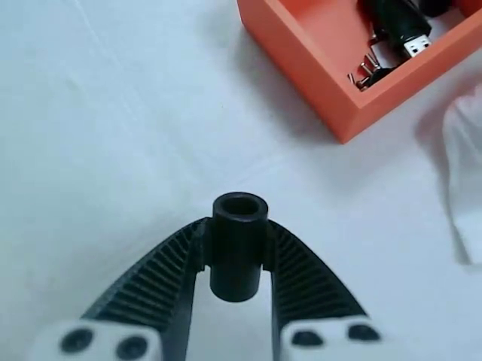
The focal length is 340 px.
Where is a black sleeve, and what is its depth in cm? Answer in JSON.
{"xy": [239, 226], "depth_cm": 11.8}
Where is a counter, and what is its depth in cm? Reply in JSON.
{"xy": [114, 112], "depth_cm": 21.6}
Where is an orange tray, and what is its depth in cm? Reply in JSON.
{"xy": [298, 68], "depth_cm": 17.8}
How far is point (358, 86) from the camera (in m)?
0.194
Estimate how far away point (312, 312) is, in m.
0.086
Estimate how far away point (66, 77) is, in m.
0.227
